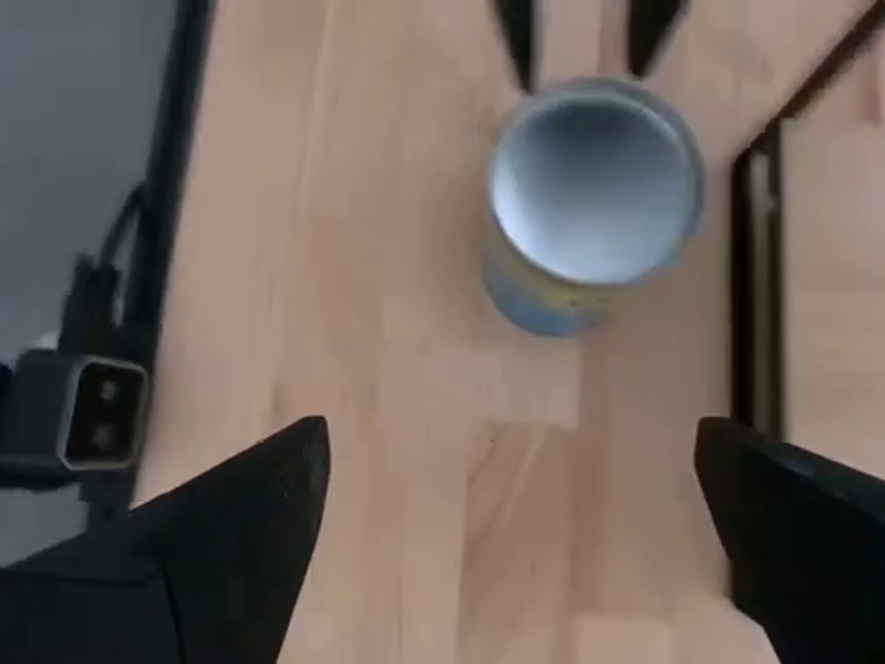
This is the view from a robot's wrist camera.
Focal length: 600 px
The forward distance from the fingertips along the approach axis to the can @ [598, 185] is 3.0 inches.
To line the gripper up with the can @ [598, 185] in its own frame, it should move 1.0 inches to the right and 1.4 inches up.
